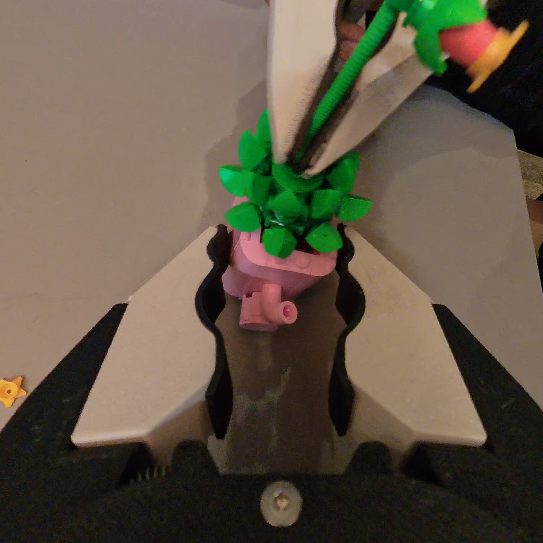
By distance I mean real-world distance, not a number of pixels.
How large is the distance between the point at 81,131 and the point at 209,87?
0.245 feet

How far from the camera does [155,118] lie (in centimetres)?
19.0

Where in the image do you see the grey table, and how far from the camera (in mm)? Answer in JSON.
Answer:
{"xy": [4, 162], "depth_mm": 164}

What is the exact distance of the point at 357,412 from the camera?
0.233ft

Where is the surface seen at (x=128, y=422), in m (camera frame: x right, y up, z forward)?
(-0.026, -0.028, 0.066)

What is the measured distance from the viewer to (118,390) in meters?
0.07

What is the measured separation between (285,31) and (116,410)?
0.09 meters

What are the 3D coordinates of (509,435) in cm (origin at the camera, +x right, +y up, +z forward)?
(4.3, -2.9, 6.2)

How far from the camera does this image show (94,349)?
0.267 ft

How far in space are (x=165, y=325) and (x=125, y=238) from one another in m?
0.09

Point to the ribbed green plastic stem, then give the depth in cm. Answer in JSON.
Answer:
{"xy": [360, 58], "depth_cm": 7.4}

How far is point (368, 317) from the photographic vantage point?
0.289ft

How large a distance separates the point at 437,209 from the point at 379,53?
5.84 inches

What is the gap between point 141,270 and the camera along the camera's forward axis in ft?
0.53

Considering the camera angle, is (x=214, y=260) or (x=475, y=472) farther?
(x=214, y=260)

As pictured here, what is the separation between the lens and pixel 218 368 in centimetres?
7.6

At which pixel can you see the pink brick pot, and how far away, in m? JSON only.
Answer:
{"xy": [272, 269], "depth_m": 0.115}

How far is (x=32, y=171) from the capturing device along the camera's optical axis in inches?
6.52
